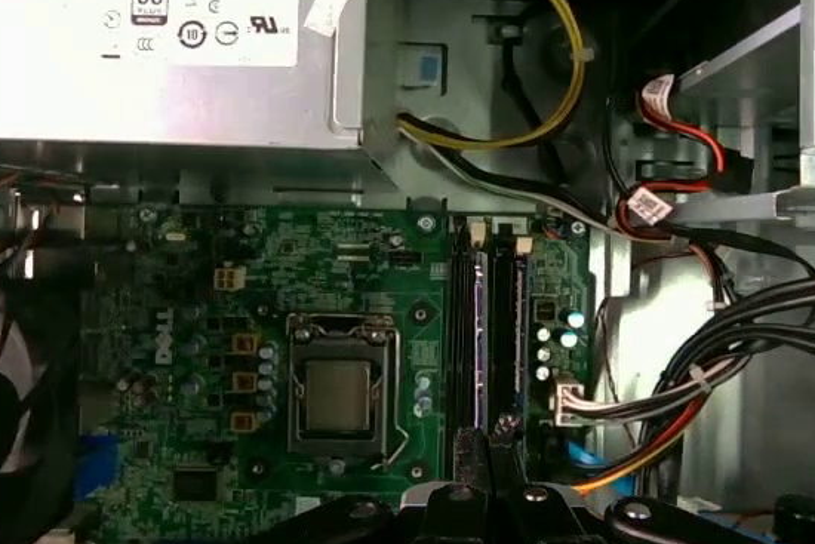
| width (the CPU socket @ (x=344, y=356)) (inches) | 1.9 |
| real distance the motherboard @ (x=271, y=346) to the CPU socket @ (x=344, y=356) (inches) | 1.4 |
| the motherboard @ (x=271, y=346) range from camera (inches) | 10.8 |
